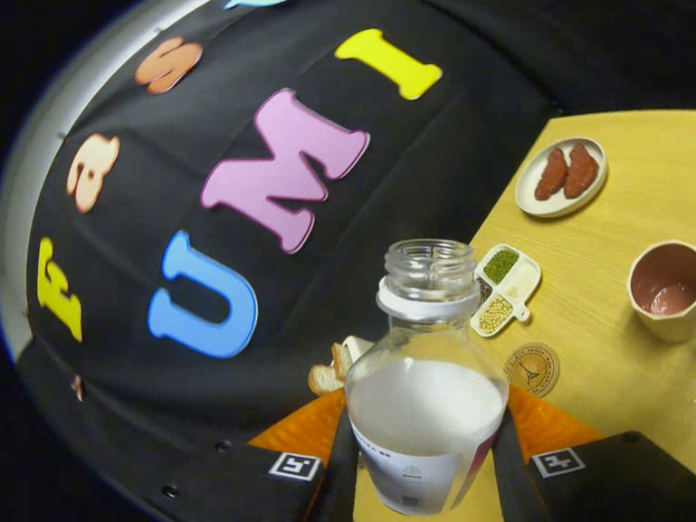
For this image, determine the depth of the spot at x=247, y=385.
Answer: 71.5 centimeters or so.
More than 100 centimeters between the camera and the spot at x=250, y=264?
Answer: no
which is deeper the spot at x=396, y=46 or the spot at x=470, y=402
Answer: The spot at x=396, y=46 is further away.
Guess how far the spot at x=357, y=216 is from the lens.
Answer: About 66.6 centimeters.
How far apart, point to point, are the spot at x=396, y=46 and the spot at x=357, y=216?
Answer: That's roughly 55.7 centimeters.
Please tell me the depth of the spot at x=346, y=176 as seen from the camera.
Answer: Looks like 64.7 centimeters.
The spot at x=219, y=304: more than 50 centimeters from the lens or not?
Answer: yes
